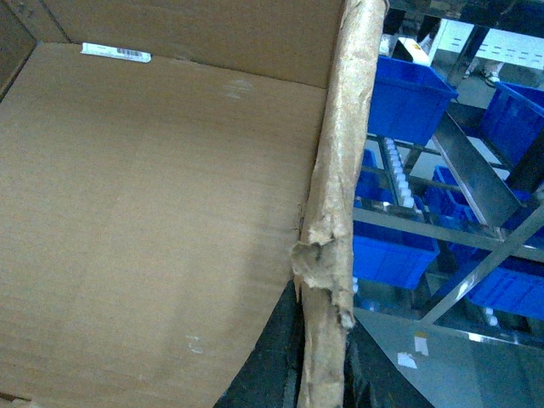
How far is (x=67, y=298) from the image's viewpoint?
0.24 meters

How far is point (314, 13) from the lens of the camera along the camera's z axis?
0.769ft

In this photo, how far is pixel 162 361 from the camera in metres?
0.22

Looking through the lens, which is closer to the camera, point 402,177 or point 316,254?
point 316,254

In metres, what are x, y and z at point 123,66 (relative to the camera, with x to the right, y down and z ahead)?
(-0.141, -0.132, 0.311)

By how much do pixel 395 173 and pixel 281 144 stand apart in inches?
22.25

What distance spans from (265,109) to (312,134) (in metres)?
0.05

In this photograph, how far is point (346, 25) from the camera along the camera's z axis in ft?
0.35

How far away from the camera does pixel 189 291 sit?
0.789ft

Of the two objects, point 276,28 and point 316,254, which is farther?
point 276,28

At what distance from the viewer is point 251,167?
0.914 ft

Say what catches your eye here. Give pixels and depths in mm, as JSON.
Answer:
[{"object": "small white barcode sticker", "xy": [116, 53], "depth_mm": 315}]

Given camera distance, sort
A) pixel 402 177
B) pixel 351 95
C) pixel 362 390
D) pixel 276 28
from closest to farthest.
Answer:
pixel 362 390
pixel 351 95
pixel 276 28
pixel 402 177

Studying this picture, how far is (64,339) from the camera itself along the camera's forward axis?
0.23 metres

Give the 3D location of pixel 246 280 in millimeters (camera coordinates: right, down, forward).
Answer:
(-22, 51, 244)

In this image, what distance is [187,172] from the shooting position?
0.28 meters

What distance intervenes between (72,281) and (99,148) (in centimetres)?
11.0

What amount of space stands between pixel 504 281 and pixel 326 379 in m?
0.99
